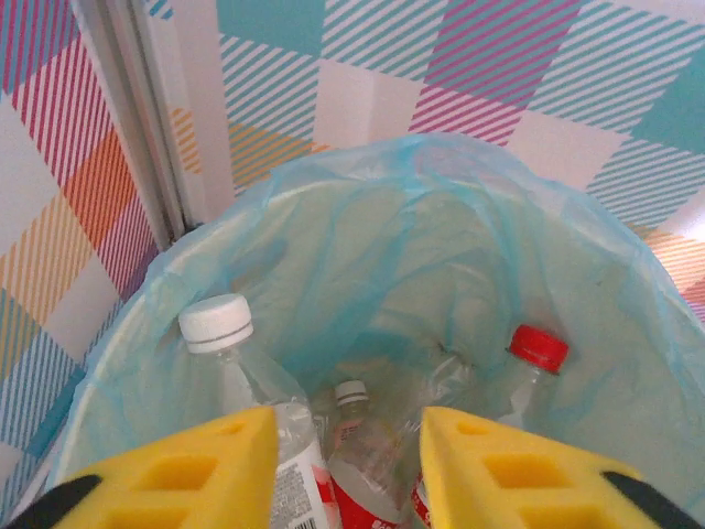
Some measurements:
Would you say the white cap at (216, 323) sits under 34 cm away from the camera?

Yes

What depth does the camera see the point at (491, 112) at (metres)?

0.364 m

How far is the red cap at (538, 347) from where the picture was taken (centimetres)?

24.5 cm

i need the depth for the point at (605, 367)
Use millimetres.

224 mm

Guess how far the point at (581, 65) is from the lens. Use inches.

12.5 in

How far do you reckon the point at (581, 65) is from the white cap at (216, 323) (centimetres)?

32.1 cm

